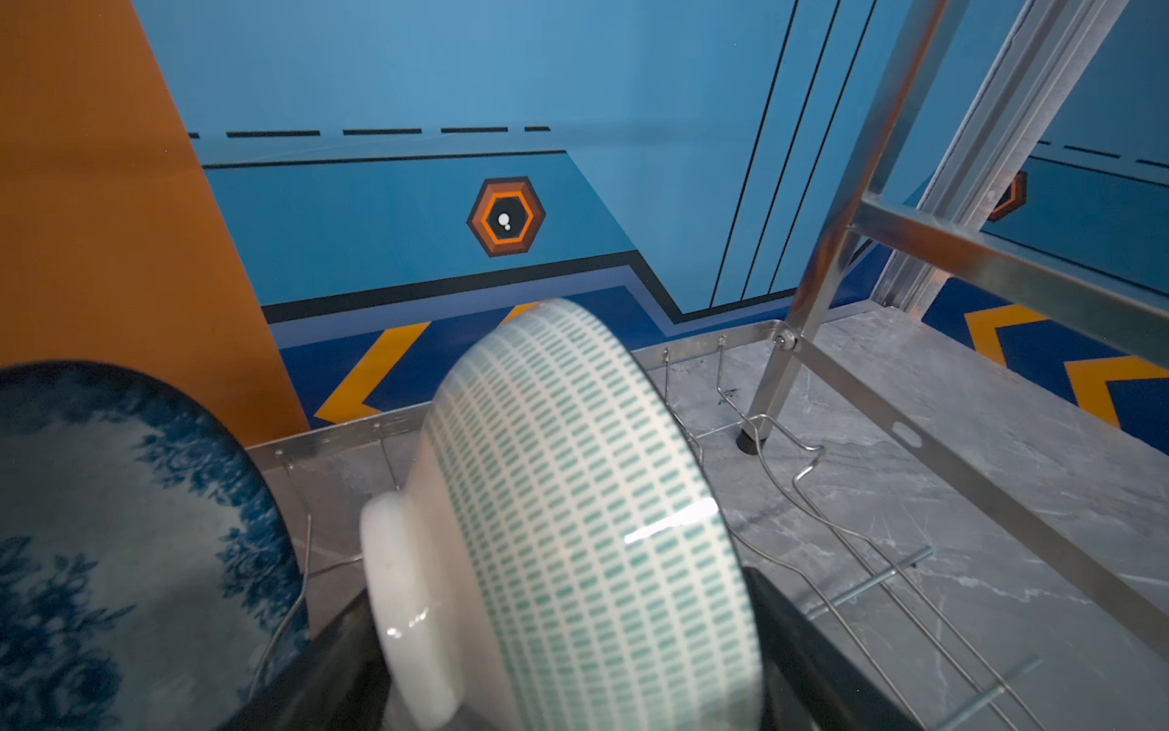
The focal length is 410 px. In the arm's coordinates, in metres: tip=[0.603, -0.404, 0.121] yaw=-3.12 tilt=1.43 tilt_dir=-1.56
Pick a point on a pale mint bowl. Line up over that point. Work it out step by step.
Pale mint bowl: pixel (568, 507)
Where the gripper would land: (572, 590)
Gap right in the image ≈ -0.005 m
Gap up in the image ≈ -0.010 m (measured in the arm's xy plane; from this camera angle, the point appears above the landing spot)
Image right, in the arm's axes = (cos(yaw), sin(yaw)) = (cos(-3.12), sin(-3.12)) = (-1.000, -0.022)
Image up, in the arm's axes = (-sin(yaw), cos(yaw)) = (0.022, -1.000)
Move = gap right × image right + gap up × image up = -0.005 × (-1.000, -0.022) + (-0.010) × (0.022, -1.000) = (0.005, 0.010) m
New position = tip + move = (0.603, -0.404) + (0.005, 0.010) = (0.608, -0.394) m
Distance to move = √(0.005² + 0.010²) = 0.011 m
Lined up already (within 0.02 m)? 0.011 < 0.02, so yes
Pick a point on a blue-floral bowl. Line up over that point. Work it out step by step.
Blue-floral bowl: pixel (95, 537)
Where the gripper would land: (572, 590)
Gap right in the image ≈ -0.127 m
Gap up in the image ≈ 0.014 m
Image right, in the arm's axes = (cos(yaw), sin(yaw)) = (cos(-3.12), sin(-3.12)) = (-1.000, -0.022)
Image up, in the arm's axes = (-sin(yaw), cos(yaw)) = (0.022, -1.000)
Move = gap right × image right + gap up × image up = -0.127 × (-1.000, -0.022) + 0.014 × (0.022, -1.000) = (0.127, -0.011) m
New position = tip + move = (0.603, -0.404) + (0.127, -0.011) = (0.730, -0.415) m
Distance to move = √(0.127² + (-0.011)²) = 0.127 m
Lined up already (within 0.02 m)? 0.127 ≥ 0.02, so no
